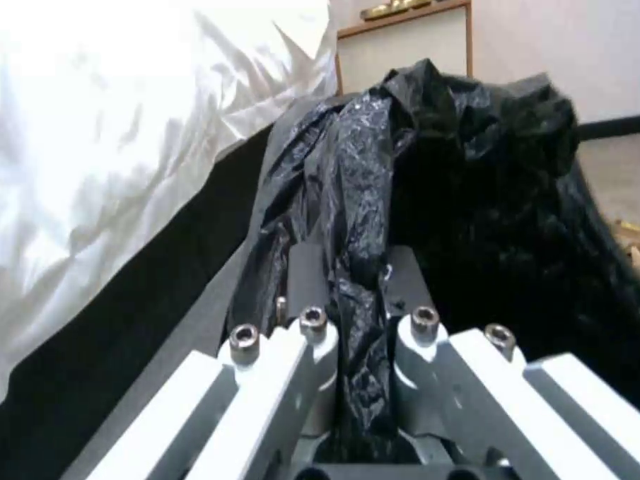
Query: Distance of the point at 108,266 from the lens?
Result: About 14.2 inches.
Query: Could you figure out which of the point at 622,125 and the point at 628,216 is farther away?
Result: The point at 622,125.
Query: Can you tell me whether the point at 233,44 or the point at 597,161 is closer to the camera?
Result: The point at 233,44.
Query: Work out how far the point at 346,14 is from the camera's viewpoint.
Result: About 52.4 inches.
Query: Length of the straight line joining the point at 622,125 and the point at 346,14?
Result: About 40.2 inches.
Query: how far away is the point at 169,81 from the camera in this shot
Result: About 17.2 inches.
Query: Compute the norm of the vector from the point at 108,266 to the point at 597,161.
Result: About 53.6 inches.
